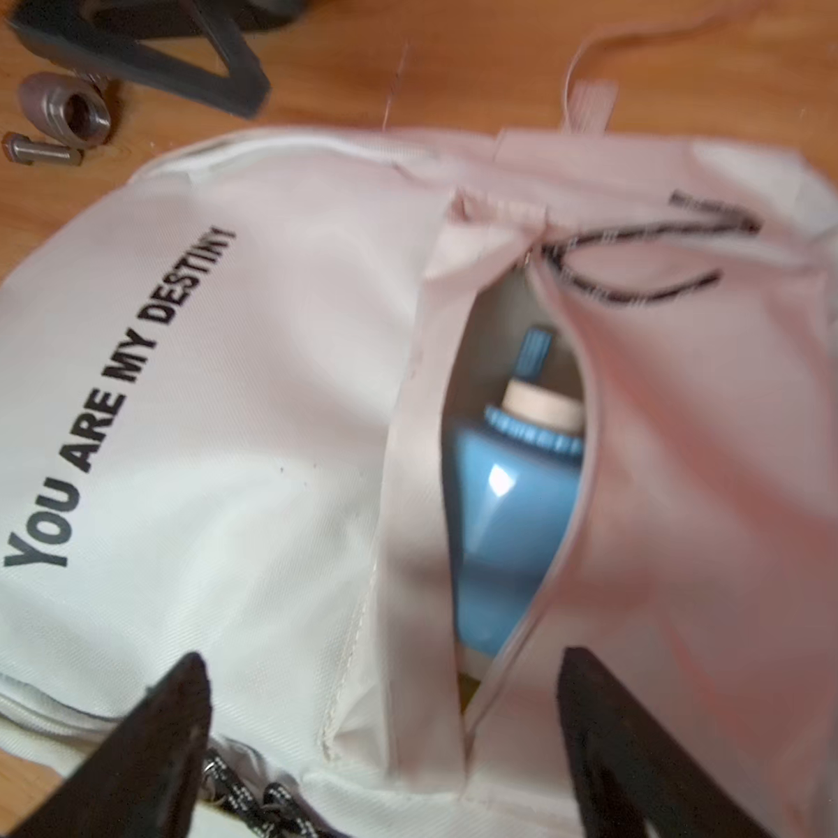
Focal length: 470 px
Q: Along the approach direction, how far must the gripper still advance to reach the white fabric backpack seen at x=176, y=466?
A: 7.0 cm
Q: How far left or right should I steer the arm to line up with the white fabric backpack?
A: 7.3 cm to the left
